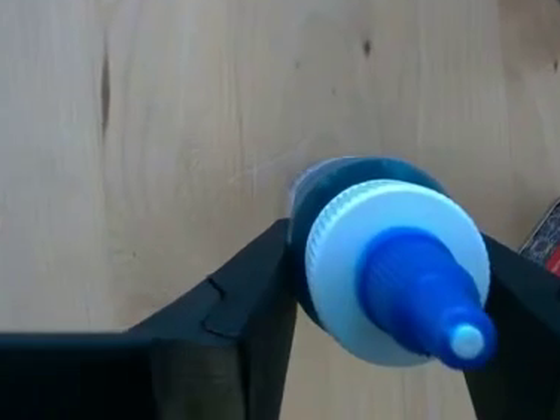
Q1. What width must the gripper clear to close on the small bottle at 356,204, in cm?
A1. About 3.3 cm.

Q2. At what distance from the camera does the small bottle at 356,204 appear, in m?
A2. About 0.070 m.

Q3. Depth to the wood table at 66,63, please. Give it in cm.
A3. About 15.5 cm.

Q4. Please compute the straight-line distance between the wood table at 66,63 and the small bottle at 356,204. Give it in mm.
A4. About 128 mm.

